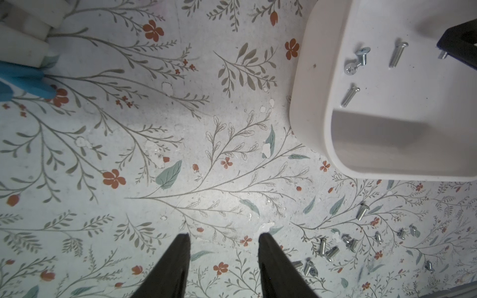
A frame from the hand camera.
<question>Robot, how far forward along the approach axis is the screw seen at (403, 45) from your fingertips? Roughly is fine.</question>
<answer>145 mm</answer>
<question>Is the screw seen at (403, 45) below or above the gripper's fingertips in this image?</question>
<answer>above</answer>
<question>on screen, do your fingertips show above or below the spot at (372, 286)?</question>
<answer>above</answer>
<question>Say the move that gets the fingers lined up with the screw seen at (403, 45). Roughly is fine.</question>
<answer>right 188 mm and up 100 mm</answer>
